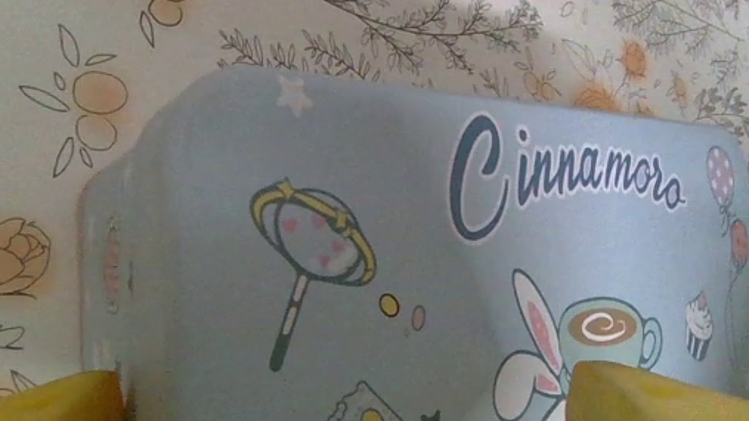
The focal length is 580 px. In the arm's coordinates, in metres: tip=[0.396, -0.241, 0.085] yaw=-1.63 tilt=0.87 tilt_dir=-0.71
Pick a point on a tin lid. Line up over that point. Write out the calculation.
Tin lid: at (420, 275)
Going straight down, the gripper lands at: (347, 396)
Error right in the image ≈ 0.008 m
Error up in the image ≈ 0.019 m
Image right, in the arm's axes = (cos(yaw), sin(yaw)) = (cos(-1.63), sin(-1.63)) = (-0.059, -0.998)
Image up, in the arm's axes = (-sin(yaw), cos(yaw)) = (0.998, -0.059)
Move = error right × image right + error up × image up = 0.008 × (-0.059, -0.998) + 0.019 × (0.998, -0.059) = (0.018, -0.009) m
New position = tip + move = (0.396, -0.241) + (0.018, -0.009) = (0.414, -0.250) m
Distance to move = √(0.018² + (-0.009)²) = 0.02012 m
Already lined up (within 0.02 m)? 0.02012 ≥ 0.02, so no
